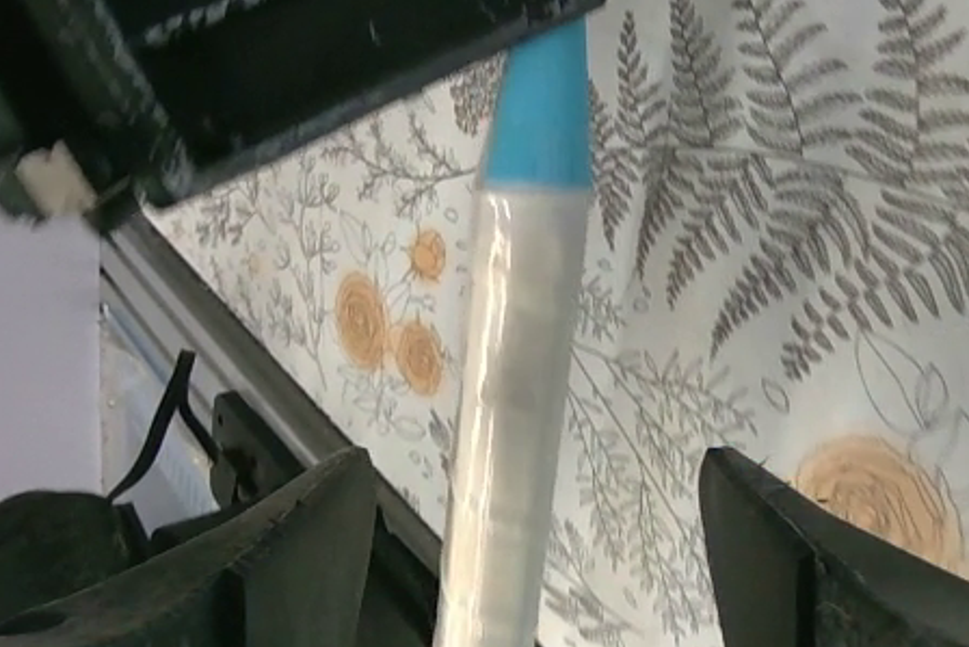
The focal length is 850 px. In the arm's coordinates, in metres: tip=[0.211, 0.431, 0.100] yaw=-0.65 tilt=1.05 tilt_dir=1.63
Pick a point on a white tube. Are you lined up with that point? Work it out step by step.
White tube: at (528, 230)
Spot straight below the gripper: (795, 408)
Gap right in the image ≈ -0.011 m
Gap up in the image ≈ 0.042 m
Image right, in the arm's axes = (cos(yaw), sin(yaw)) = (cos(-0.65), sin(-0.65)) = (0.796, -0.605)
Image up, in the arm's axes = (-sin(yaw), cos(yaw)) = (0.605, 0.796)
Move = gap right * image right + gap up * image up = -0.011 * (0.796, -0.605) + 0.042 * (0.605, 0.796) = (0.017, 0.040) m
Goal = tip + move = (0.211, 0.431) + (0.017, 0.040) = (0.228, 0.471) m
Length of the move = sqrt(0.017^2 + 0.040^2) = 0.043 m
Lined up (within 0.02 m)? 0.043 >= 0.02, so no
